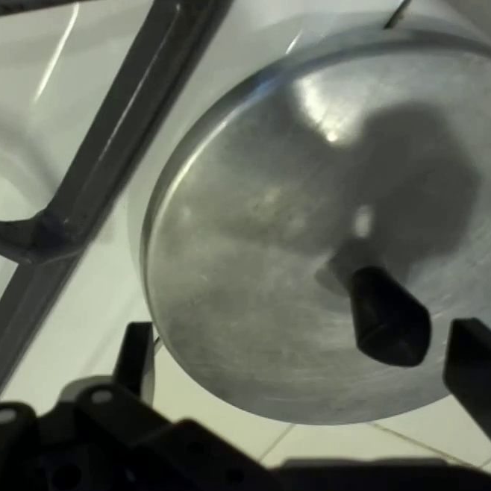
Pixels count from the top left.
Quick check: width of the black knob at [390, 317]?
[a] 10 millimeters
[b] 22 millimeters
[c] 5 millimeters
b
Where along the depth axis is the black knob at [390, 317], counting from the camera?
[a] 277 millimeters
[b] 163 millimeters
b
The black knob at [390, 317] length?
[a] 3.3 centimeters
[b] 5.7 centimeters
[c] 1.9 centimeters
a
